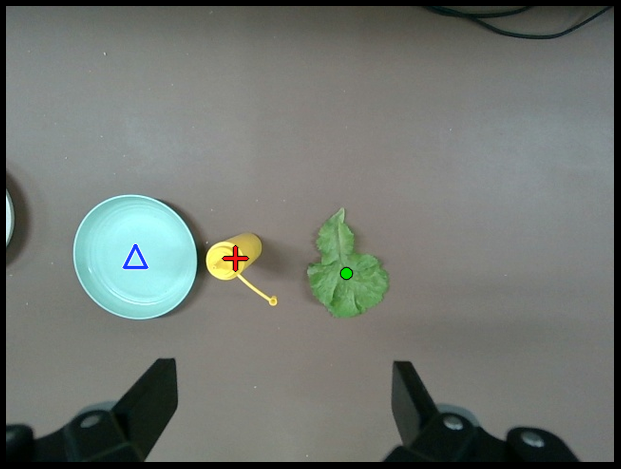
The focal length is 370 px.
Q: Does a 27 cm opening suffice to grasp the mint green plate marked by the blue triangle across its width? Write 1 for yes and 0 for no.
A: 1
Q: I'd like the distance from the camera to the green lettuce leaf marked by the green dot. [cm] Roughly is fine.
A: about 58 cm
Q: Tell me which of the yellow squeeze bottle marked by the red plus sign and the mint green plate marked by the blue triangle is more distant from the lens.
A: the mint green plate
